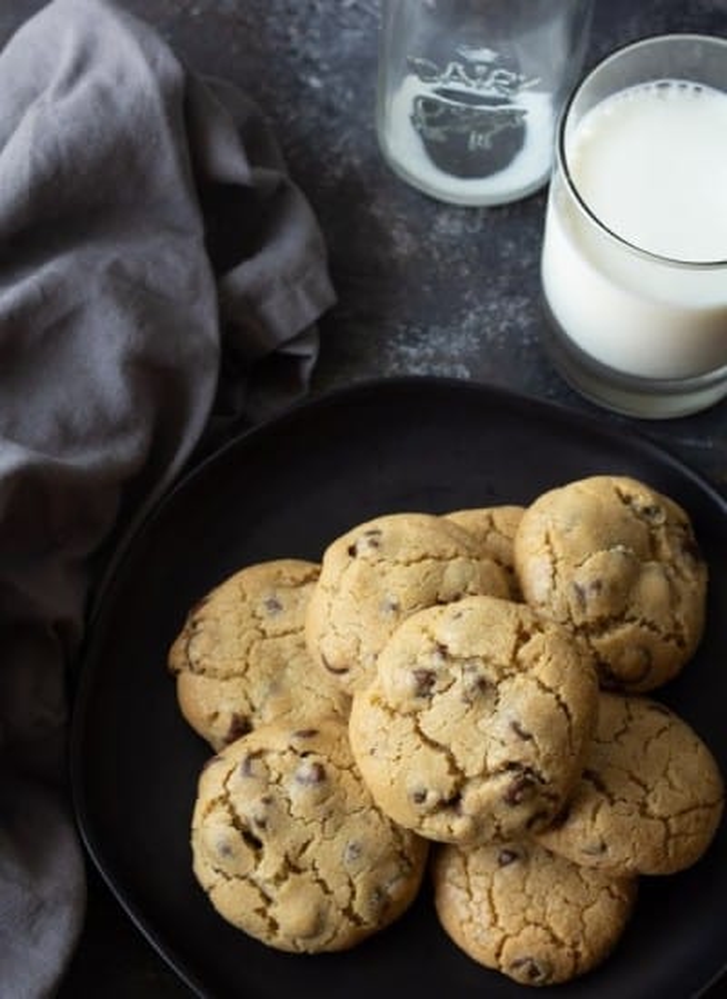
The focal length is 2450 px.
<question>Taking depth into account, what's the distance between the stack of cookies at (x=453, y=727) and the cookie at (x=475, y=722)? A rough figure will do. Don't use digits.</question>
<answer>Seven millimetres</answer>
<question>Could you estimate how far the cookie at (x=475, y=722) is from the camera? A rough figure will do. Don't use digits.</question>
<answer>Seven hundred fifteen millimetres</answer>
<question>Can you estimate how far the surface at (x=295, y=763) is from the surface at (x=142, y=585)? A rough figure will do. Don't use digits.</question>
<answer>Ninety-nine millimetres</answer>
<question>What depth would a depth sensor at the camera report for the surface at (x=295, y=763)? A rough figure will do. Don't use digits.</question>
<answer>Seven hundred forty-five millimetres</answer>
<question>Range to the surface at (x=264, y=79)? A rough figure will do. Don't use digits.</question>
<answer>Nine hundred twenty-nine millimetres</answer>
